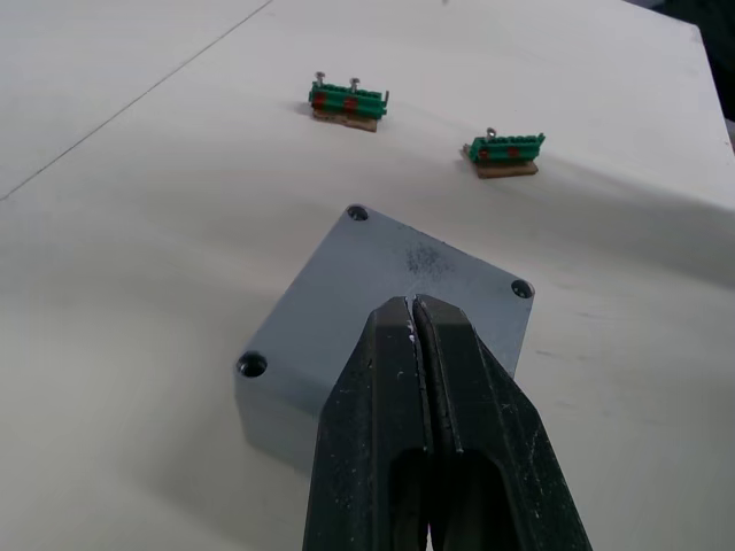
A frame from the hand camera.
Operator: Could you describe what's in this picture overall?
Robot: A black two-fingered gripper reaches in from the bottom over a grey box with dark round holes at its visible corners. Behind the box, two small green holders with red marks sit on brown bases, with metal screws standing in them. Everything rests on a pale white surface with a thin dark line running across the upper left.
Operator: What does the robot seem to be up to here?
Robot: It seems to be holding its gripper over a grey box, perhaps as part of an assembly task involving screws.
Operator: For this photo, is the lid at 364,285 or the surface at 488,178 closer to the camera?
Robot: the lid at 364,285
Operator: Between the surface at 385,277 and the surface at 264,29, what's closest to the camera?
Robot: the surface at 385,277
